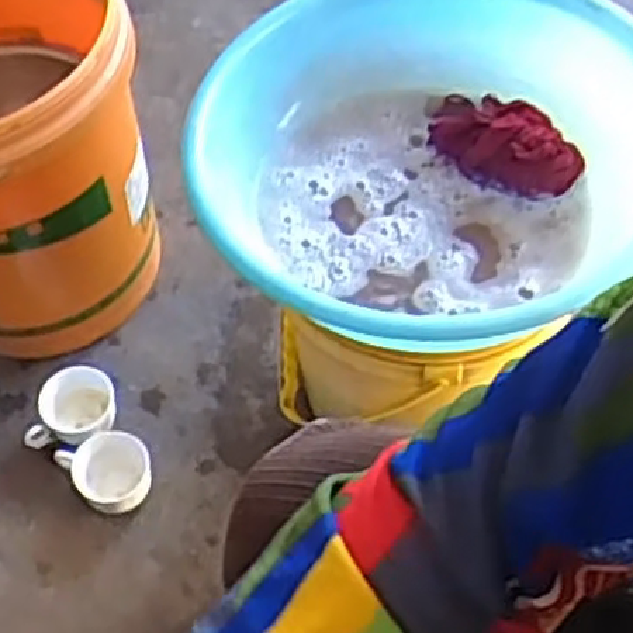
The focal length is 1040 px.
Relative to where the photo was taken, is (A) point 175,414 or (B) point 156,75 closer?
(A) point 175,414

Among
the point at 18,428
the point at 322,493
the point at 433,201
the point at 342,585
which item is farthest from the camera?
the point at 18,428

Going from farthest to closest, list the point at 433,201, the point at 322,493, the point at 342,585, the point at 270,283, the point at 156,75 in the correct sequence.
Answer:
the point at 156,75 → the point at 433,201 → the point at 270,283 → the point at 322,493 → the point at 342,585

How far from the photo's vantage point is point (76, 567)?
0.958 meters

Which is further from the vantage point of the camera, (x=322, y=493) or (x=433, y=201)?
(x=433, y=201)

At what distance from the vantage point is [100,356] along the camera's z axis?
1.082 meters

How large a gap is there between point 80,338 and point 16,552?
0.766 feet

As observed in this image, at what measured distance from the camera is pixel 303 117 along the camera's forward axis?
88.8 centimetres

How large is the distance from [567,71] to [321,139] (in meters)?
0.226

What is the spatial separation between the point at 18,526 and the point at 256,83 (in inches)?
18.68

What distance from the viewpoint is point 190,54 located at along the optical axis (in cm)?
132.4

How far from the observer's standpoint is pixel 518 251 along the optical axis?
0.794 meters

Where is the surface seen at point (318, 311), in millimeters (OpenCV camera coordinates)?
(1, -3, 669)

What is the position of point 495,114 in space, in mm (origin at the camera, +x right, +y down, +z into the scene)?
(139, -157, 813)

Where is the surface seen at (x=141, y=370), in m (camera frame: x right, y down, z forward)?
(-0.181, 0.056, 1.066)

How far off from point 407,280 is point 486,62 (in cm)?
23.6

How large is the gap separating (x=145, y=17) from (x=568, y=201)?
0.763 metres

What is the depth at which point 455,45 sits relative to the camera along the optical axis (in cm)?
88.3

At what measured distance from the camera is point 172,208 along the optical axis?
1.182 meters

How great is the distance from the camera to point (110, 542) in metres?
0.970

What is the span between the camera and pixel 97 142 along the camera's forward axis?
35.50 inches

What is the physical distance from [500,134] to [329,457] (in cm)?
40.6

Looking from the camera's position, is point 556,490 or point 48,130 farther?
point 48,130
